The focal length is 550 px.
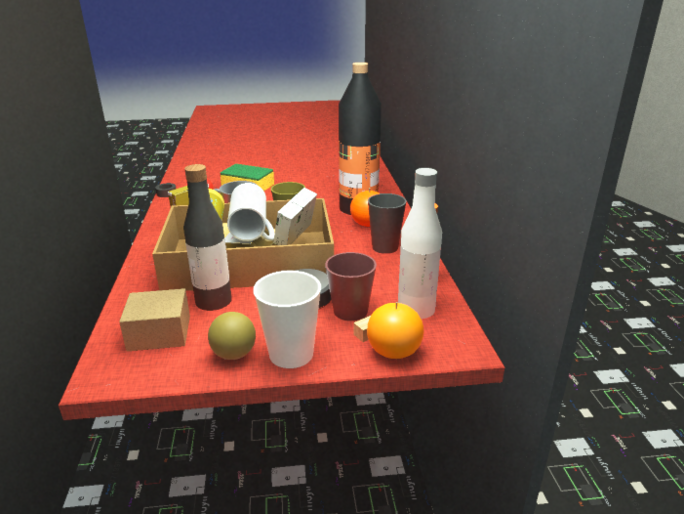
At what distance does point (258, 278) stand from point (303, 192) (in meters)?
0.18

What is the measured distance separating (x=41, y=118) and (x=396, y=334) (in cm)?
131.9

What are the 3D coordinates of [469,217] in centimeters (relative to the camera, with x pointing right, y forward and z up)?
(24.8, 106.5, 7.7)

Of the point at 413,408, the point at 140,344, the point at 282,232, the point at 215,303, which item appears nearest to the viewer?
the point at 140,344

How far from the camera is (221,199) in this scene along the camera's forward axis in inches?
40.53

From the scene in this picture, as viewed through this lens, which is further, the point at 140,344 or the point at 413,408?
the point at 413,408

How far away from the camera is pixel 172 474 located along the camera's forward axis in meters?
1.60

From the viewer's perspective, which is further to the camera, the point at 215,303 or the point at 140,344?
the point at 215,303

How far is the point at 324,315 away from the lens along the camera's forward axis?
867 mm

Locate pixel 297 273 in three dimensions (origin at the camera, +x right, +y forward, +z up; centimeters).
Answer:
(-6.3, 76.4, -2.3)

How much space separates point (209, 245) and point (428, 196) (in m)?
0.34

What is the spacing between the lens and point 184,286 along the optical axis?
3.044 feet

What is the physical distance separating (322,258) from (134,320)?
32.1cm

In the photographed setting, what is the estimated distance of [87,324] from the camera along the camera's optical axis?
1.78m

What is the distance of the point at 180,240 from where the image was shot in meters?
1.09

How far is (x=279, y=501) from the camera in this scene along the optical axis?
152.4 centimetres

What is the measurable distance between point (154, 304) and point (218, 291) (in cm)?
10.5

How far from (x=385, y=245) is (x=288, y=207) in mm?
203

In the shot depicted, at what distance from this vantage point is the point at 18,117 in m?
1.39

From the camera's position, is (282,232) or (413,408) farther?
(413,408)

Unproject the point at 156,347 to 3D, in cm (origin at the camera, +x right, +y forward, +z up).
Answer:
(-27.0, 79.1, -13.2)

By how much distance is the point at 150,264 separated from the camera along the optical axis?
101.4 centimetres

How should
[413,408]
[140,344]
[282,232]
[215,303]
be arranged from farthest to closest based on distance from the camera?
[413,408], [282,232], [215,303], [140,344]
